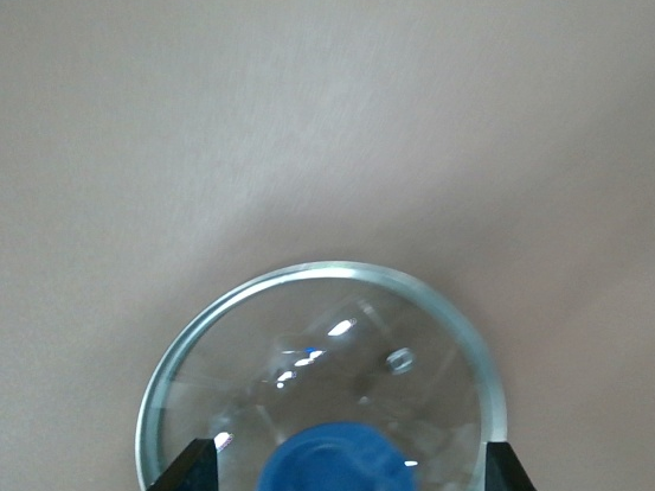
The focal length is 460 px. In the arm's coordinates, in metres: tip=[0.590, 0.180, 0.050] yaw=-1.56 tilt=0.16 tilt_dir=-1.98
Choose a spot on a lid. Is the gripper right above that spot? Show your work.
Lid: pixel (357, 349)
Going straight down, the gripper lands at: (352, 441)
Gap right in the image ≈ 0.006 m
Gap up in the image ≈ 0.021 m
Image right, in the arm's axes = (cos(yaw), sin(yaw)) = (cos(-1.56), sin(-1.56)) = (0.011, -1.000)
Image up, in the arm's axes = (-sin(yaw), cos(yaw)) = (1.000, 0.011)
Move = gap right * image right + gap up * image up = 0.006 * (0.011, -1.000) + 0.021 * (1.000, 0.011) = (0.021, -0.006) m
New position = tip + move = (0.590, 0.180) + (0.021, -0.006) = (0.611, 0.174) m
Distance to move = sqrt(0.021^2 + (-0.006)^2) = 0.022 m
Lined up (within 0.02 m)? 0.022 >= 0.02, so no
